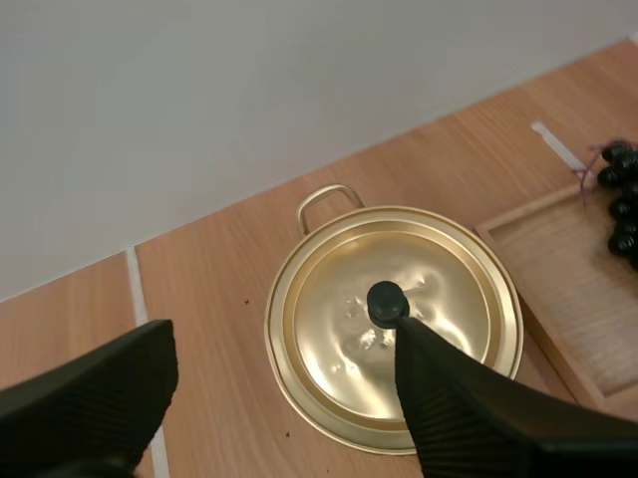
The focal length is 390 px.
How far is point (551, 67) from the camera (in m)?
0.427
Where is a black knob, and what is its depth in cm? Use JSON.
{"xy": [389, 304], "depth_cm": 23.6}
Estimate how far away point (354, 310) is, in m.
0.263
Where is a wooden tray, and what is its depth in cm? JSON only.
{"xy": [579, 289], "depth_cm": 30.6}
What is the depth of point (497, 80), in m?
0.413
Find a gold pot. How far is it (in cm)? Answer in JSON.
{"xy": [331, 358], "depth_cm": 25.2}
